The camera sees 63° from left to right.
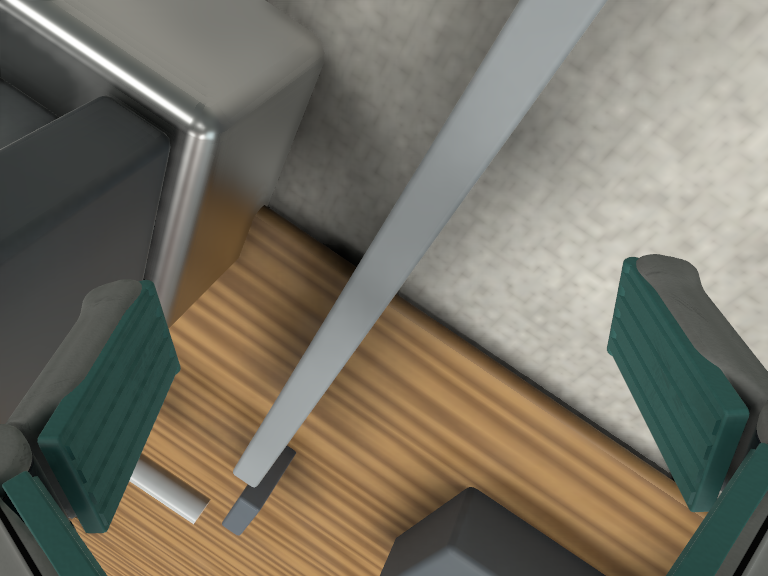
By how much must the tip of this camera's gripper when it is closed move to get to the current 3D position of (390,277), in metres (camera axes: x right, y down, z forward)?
(0.001, -0.008, 0.043)

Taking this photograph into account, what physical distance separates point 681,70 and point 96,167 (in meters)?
0.164

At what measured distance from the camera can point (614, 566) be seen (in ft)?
1.053

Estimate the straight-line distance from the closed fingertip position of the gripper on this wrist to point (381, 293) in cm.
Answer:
4.8

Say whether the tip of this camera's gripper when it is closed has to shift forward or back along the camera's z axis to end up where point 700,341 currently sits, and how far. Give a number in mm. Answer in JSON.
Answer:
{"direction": "back", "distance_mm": 33}

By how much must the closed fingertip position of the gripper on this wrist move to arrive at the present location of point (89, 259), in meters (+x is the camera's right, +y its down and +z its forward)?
(-0.084, -0.013, 0.040)

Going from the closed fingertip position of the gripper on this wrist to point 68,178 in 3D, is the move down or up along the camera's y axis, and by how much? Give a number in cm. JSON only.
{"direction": "up", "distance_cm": 3.2}

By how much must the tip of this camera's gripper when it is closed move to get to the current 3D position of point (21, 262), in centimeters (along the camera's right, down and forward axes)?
(-8.5, -1.1, 0.8)

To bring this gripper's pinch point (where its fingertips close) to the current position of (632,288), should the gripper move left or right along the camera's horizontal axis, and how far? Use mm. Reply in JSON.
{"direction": "right", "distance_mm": 47}

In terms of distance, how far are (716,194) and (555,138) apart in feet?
0.175

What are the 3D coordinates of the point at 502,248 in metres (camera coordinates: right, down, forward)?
(0.046, -0.015, 0.244)

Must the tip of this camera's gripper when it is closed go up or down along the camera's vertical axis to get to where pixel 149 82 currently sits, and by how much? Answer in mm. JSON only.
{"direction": "up", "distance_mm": 63}

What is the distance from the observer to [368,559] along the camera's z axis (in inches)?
16.99

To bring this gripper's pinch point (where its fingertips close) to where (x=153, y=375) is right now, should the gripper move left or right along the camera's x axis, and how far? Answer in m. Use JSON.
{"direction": "left", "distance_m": 0.048}

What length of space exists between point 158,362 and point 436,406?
189 mm

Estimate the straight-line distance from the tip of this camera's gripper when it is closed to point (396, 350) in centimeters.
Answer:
15.3

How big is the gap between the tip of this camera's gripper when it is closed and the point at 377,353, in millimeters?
160

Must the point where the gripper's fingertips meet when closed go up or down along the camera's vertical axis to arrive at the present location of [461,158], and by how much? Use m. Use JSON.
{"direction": "up", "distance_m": 0.036}

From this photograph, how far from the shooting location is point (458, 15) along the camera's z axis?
0.645 feet

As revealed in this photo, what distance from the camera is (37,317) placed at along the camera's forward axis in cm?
16.9
